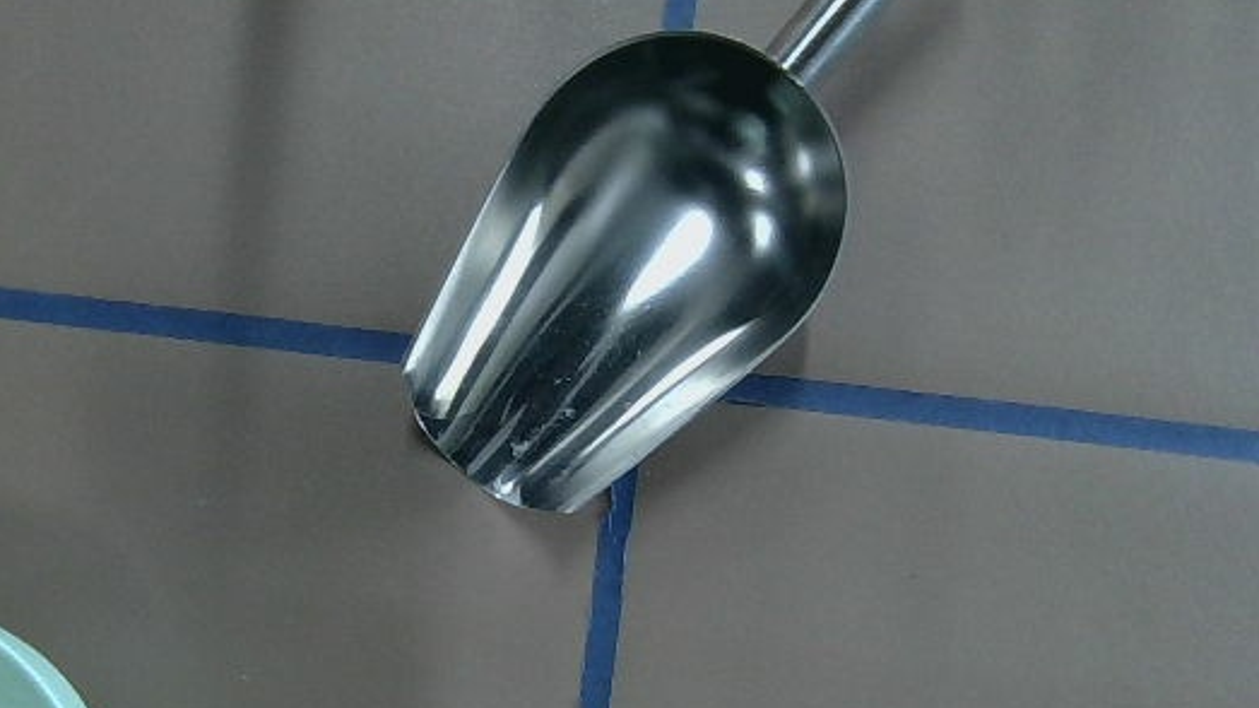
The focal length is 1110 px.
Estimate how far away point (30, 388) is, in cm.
36.1
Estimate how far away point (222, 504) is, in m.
0.36
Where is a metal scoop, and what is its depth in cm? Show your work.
Position in the image: (634, 270)
Edges: (534, 114), (828, 275)
Span in the image = sqrt((828 - 534)**2 + (275 - 114)**2) = 335 px
True span ~ 9.6 cm
Depth = focal length * true span / span in the image = 1110 * 9.6 / 335 = 31.8 cm
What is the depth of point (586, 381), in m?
0.34
